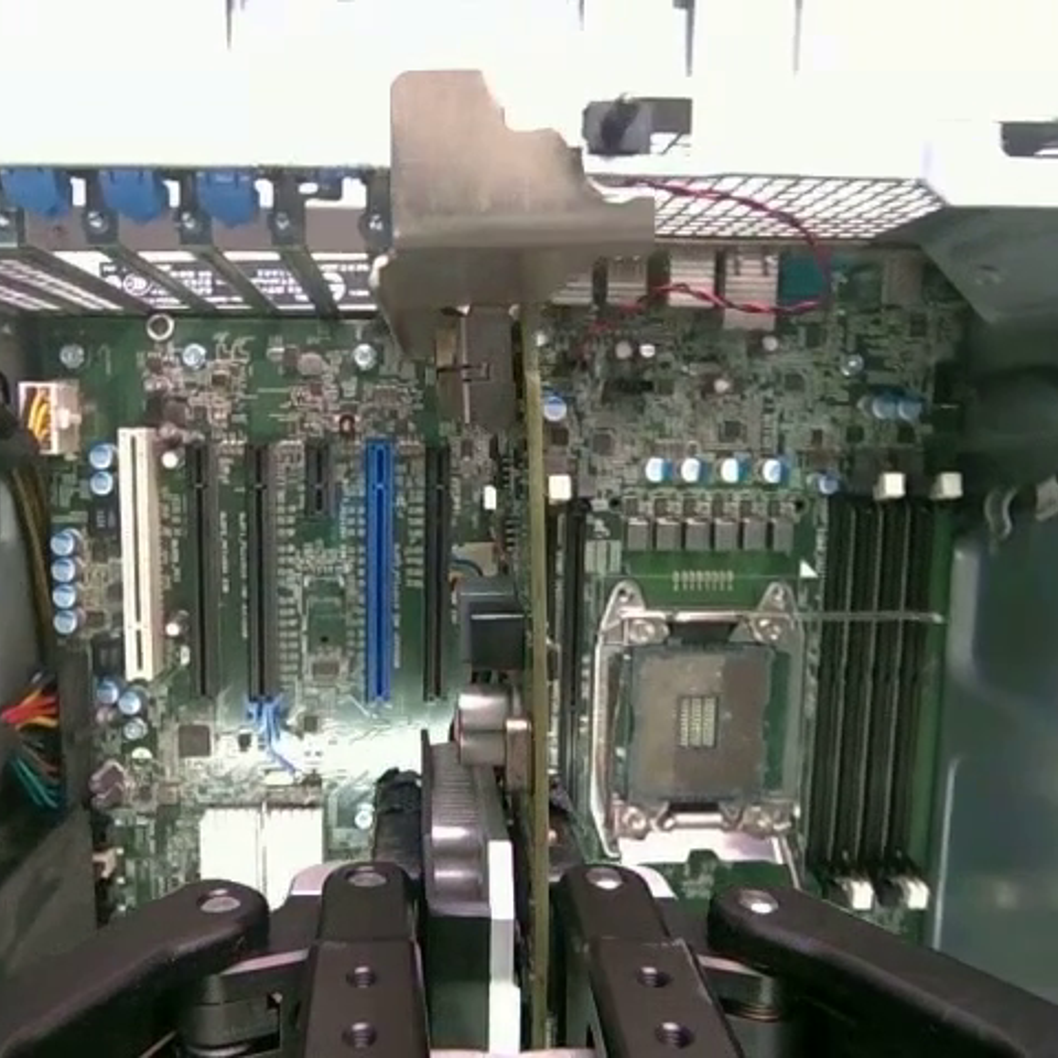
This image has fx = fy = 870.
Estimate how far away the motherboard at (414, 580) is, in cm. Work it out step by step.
Real span: about 31.6 cm
Endpoints: (53, 570), (944, 595)
Apparent span = sqrt((944 - 53)^2 + (595 - 570)^2) = 891 px
Depth = focal length * real span / apparent span = 870 * 31.6 / 891 = 30.9 cm
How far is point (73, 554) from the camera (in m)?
0.299
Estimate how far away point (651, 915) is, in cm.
9.7
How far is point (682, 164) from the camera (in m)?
0.150
